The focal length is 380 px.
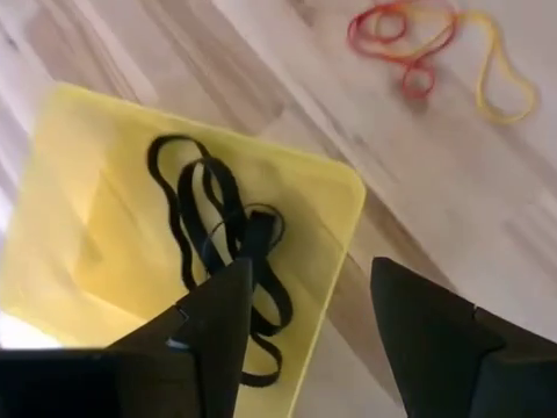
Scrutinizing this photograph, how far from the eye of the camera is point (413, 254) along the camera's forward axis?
0.270 meters

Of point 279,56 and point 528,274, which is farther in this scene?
point 279,56

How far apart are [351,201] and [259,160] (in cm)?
8.1

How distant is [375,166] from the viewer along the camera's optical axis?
27.8cm

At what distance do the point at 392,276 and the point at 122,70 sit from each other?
33.8 cm

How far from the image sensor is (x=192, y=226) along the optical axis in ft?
1.001

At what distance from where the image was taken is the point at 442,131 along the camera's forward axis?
26.6cm

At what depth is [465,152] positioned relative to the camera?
0.261 m

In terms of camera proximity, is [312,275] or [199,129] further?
[199,129]

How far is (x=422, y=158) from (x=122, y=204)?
258mm

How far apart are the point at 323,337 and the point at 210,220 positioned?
12.9 centimetres

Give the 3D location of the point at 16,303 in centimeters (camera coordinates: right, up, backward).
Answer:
(-22.2, -8.0, -31.8)

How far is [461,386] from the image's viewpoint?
0.063m

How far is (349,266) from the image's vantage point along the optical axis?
0.927 feet

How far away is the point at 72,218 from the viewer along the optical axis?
1.117 feet

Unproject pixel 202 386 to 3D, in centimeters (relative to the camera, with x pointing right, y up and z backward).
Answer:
(-1.2, -2.9, -6.1)

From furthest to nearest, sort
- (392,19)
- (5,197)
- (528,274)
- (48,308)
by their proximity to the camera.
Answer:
1. (5,197)
2. (48,308)
3. (392,19)
4. (528,274)
